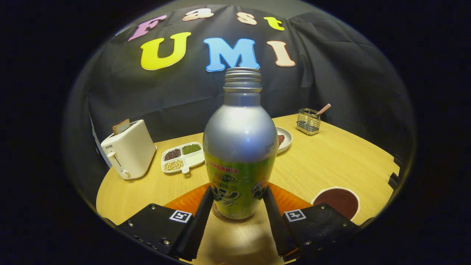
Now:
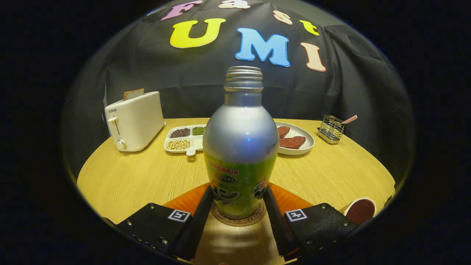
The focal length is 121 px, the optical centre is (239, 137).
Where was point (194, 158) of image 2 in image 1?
[189, 174]
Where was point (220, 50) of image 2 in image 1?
[191, 66]
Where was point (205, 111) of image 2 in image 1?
[189, 129]
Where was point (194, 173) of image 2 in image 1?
[193, 186]
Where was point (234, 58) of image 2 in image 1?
[205, 72]
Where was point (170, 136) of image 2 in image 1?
[164, 159]
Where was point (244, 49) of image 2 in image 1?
[214, 61]
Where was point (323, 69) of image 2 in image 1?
[293, 63]
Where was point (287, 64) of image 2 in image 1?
[257, 67]
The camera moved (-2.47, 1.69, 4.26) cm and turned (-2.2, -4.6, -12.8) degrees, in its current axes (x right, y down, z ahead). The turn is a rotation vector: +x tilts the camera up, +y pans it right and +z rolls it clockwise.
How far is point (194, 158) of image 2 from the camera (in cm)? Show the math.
Same point in image 1: (189, 174)
Lens distortion: too large to triangulate
Depth by eye ≈ 26.7 cm
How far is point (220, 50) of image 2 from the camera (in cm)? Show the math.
Same point in image 1: (191, 66)
Lens distortion: too large to triangulate
Depth by eye ≈ 44.9 cm
